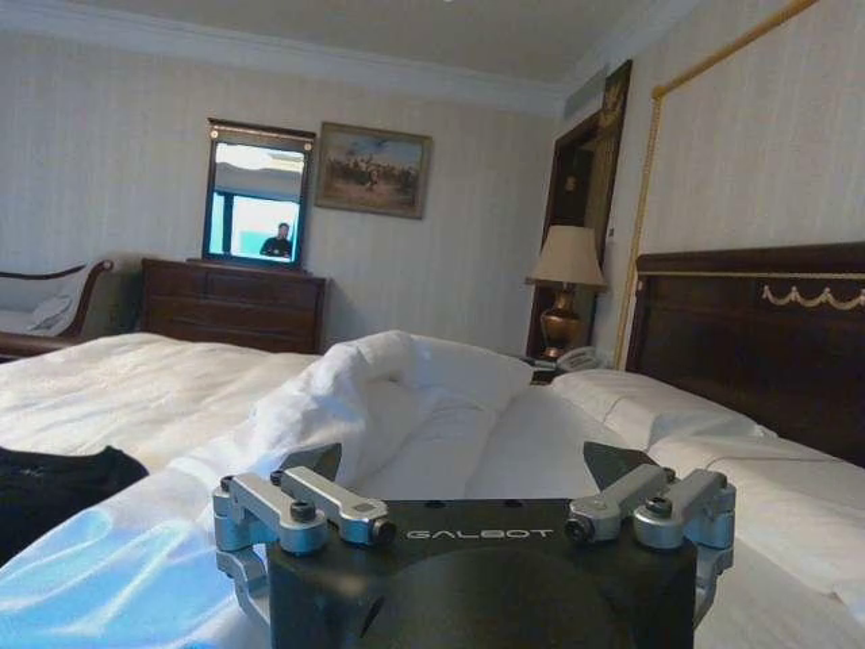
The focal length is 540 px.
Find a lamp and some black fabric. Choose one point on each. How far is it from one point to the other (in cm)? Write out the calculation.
Lamp: at (565, 264), depth ≈ 261.7 cm
Black fabric: at (46, 490), depth ≈ 62.3 cm
Offset in the image plane ≈ 121.2 cm
Depth offset = 261.7 − 62.3 = 199.4 cm
Straight-line distance = √(offset in the image plane² + depth offset²) = √(121.2² + 199.4²) = 233.3 cm
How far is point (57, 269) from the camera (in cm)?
363.1
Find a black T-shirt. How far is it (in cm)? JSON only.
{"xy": [275, 246], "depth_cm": 375.8}
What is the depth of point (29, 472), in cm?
76.6
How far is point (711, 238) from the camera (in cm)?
193.2
